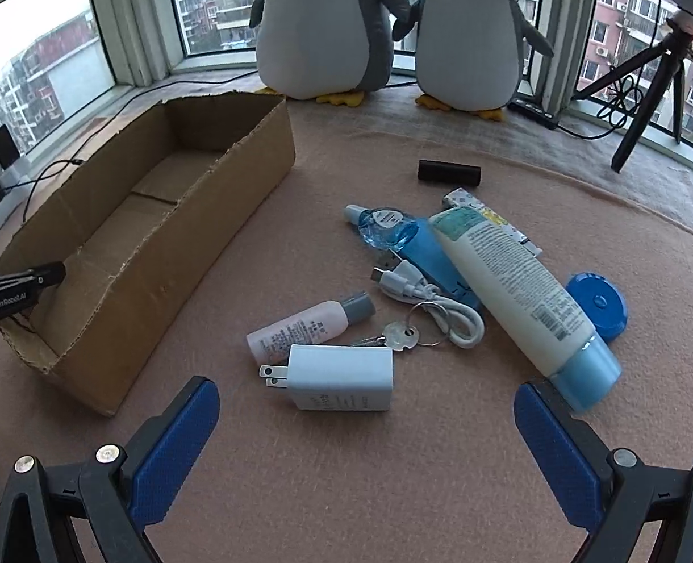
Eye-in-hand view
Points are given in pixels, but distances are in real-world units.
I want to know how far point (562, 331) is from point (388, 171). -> Around 19.4cm.
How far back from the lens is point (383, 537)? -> Around 13.0cm.
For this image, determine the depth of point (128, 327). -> Around 16.5cm.
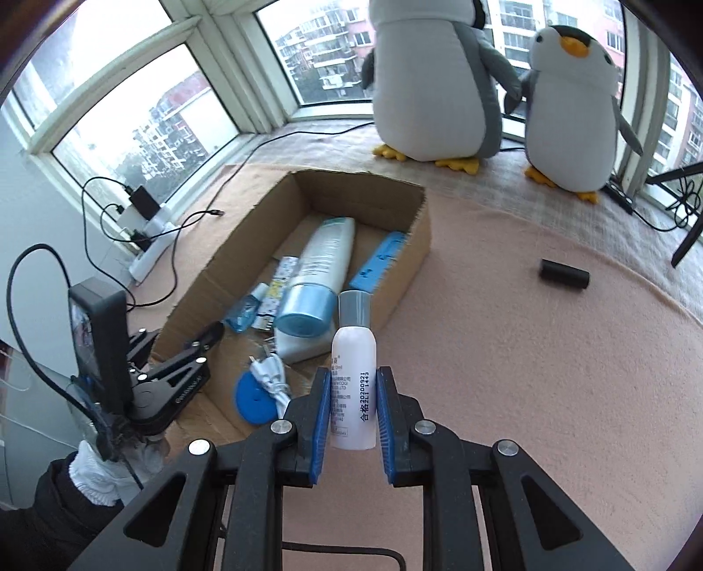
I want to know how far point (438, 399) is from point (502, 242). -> Around 16.2cm.
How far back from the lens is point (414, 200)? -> Around 21.6cm.
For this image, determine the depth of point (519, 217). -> Around 23.7cm.
